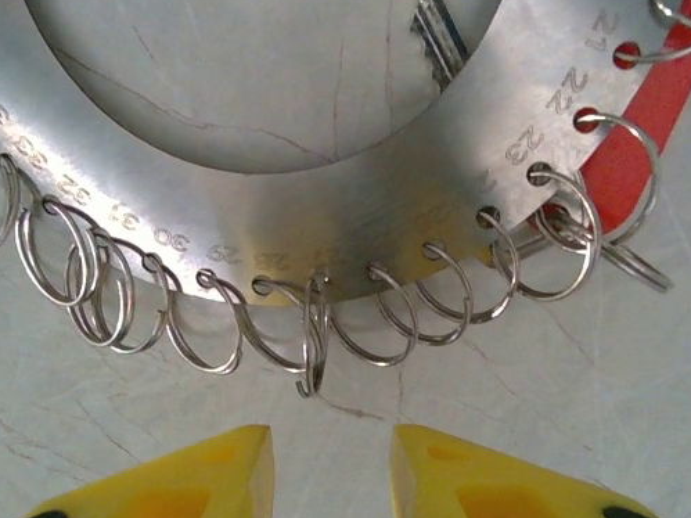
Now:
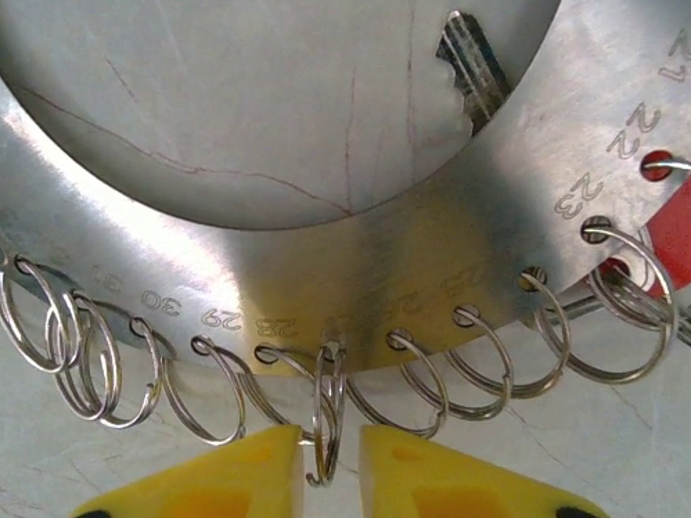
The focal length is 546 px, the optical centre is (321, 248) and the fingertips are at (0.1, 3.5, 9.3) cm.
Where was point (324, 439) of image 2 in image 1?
[310, 361]
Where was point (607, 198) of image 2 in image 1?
[547, 147]
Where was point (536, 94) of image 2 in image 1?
[489, 60]
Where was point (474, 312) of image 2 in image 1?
[440, 246]
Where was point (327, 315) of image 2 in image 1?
[315, 249]
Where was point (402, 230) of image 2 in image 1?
[378, 175]
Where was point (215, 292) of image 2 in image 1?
[218, 230]
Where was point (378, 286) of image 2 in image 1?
[358, 224]
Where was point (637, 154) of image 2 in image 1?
[570, 110]
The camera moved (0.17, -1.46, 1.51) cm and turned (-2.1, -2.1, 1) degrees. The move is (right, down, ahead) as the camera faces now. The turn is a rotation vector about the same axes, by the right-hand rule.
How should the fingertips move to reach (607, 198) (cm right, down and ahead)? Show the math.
Same point in image 1: (547, 147)
Lens distortion: small
With the camera's turn undone = (547, 147) rotated by (2.1, 2.1, -1) degrees = (571, 120)
Parallax in y = 120 - 198 = -78 px
Pixels from centre = 120 - 248 = -128 px
Depth = (focal length * move down - pixels from centre * move ahead) / parallax = (546 * (-1.46) - (-128) * 1.51) / (-78) = (-797.16 - (-193.28)) / (-78) = -603.88 / (-78) = 7.7 cm
Right of the camera = (x - centre x) * depth / focal length = (607 - 321) * 7.7 / 546 = 4.0 cm
Down from the camera = (y - centre y) * depth / focal length = (198 - 248) * 7.7 / 546 = -0.7 cm
From the fingertips = (right, down, depth) - fingertips = (4.0, -0.7, 7.7) - (0.1, 3.5, 9.3) = (3.9, -4.2, -1.6) cm
Between the fingers? no
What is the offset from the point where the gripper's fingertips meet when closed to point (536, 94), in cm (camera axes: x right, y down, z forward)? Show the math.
Same point in image 1: (489, 60)
Lens distortion: small
With the camera's turn undone = (489, 60) rotated by (2.1, 2.1, -1) degrees = (510, 32)
Parallax in y = 32 - 94 = -62 px
Pixels from centre = 32 - 248 = -216 px
Depth = (focal length * move down - pixels from centre * move ahead) / parallax = (546 * (-1.46) - (-216) * 1.51) / (-62) = (-797.16 - (-326.16)) / (-62) = -471 / (-62) = 7.6 cm
Right of the camera = (x - centre x) * depth / focal length = (536 - 321) * 7.6 / 546 = 3.0 cm
Down from the camera = (y - centre y) * depth / focal length = (94 - 248) * 7.6 / 546 = -2.1 cm
From the fingertips = (right, down, depth) - fingertips = (3.0, -2.1, 7.6) - (0.1, 3.5, 9.3) = (2.9, -5.6, -1.7) cm
Between the fingers? no
